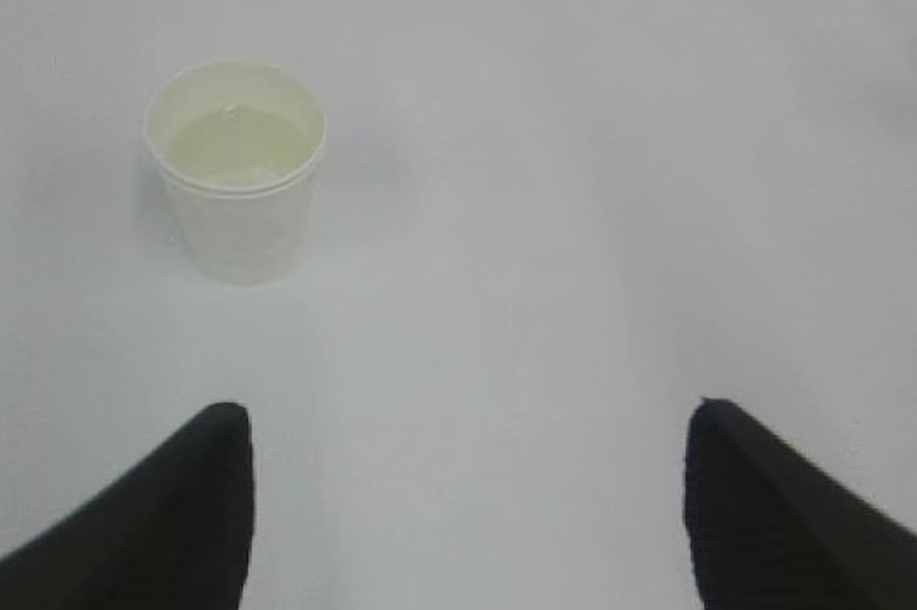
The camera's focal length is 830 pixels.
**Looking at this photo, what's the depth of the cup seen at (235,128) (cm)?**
About 38.1 cm from the camera.

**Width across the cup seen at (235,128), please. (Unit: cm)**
I'd say 6.8 cm.

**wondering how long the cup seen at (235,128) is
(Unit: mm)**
99 mm end to end.

